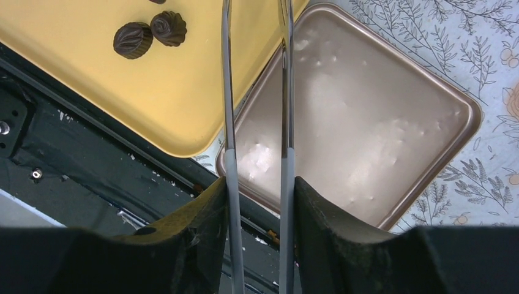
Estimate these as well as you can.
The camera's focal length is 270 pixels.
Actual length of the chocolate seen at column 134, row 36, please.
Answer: 36 millimeters
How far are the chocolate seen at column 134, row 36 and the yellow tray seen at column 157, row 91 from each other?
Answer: 50 millimeters
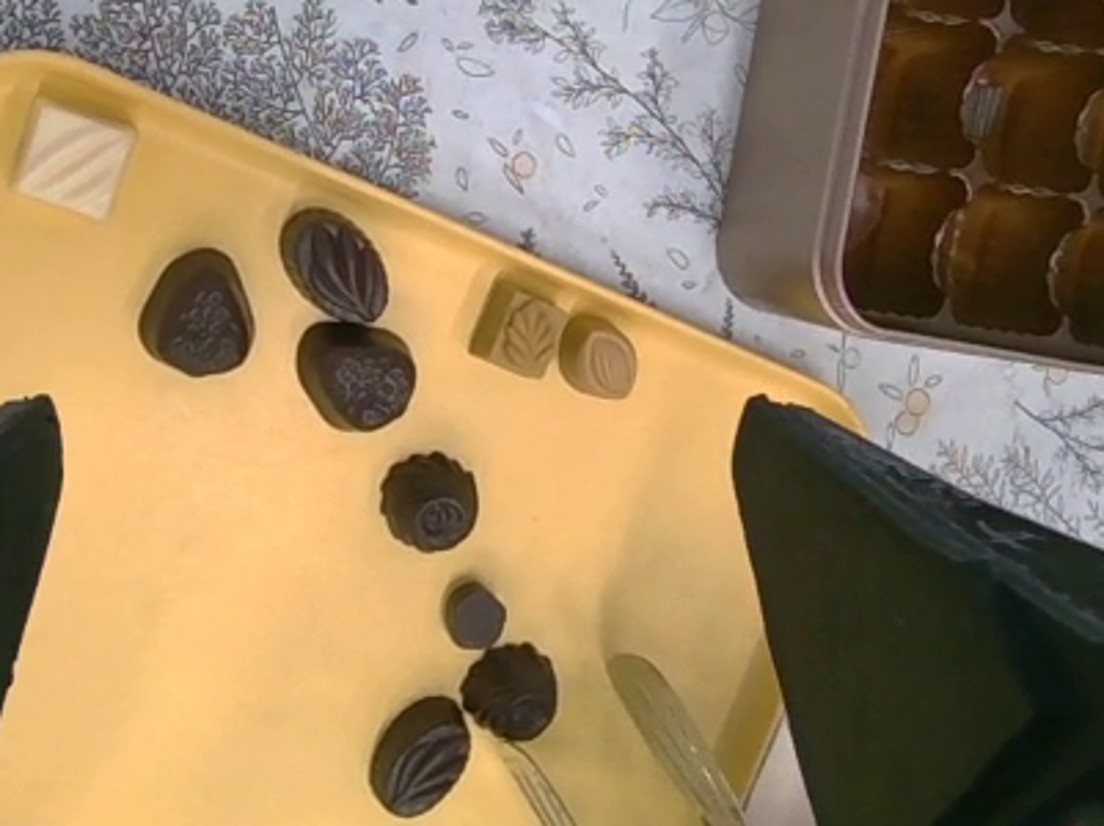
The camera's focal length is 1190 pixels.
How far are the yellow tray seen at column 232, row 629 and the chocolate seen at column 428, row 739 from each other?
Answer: 66 millimeters
